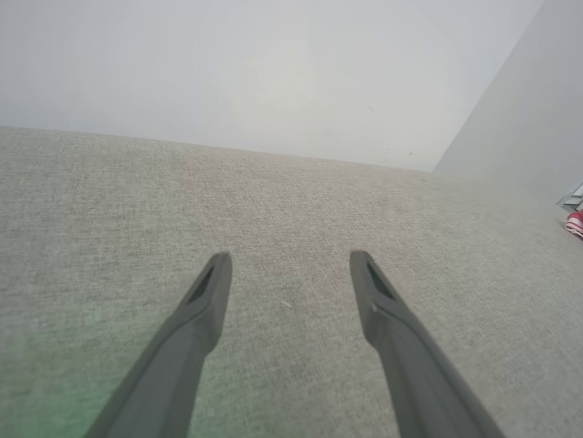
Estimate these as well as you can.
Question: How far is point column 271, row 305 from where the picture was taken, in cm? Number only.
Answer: 14.2

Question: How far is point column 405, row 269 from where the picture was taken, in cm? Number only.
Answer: 19.1

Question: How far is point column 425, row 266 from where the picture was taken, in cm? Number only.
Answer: 20.1

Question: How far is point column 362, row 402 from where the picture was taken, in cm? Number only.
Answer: 12.0

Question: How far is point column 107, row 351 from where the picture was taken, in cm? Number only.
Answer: 10.9

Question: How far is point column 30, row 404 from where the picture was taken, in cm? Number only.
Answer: 9.1

